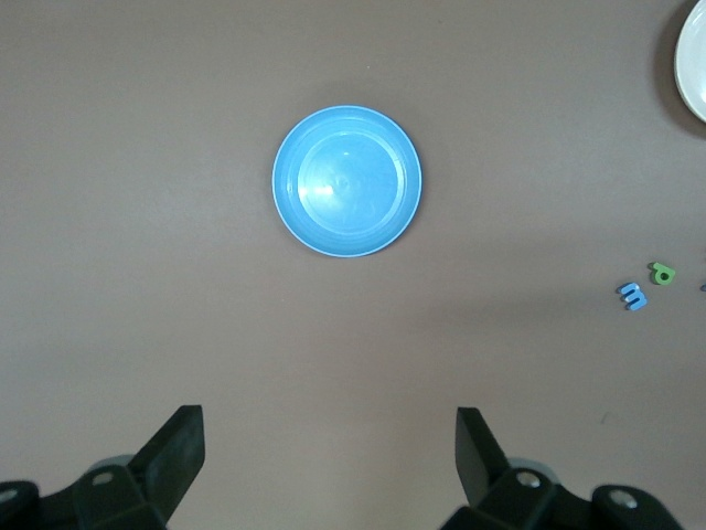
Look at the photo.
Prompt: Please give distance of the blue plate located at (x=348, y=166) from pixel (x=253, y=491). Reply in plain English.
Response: Roughly 20.1 inches in a straight line.

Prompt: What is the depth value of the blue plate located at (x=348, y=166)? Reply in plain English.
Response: Around 23.2 inches.

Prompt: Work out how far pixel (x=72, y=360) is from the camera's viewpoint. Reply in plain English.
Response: It's 25.3 inches away.

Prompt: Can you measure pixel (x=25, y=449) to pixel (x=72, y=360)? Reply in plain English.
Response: About 6.6 inches.

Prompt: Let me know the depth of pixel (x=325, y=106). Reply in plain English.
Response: It's roughly 23.0 inches from the lens.

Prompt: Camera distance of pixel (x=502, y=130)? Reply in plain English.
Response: Close to 22.7 inches.

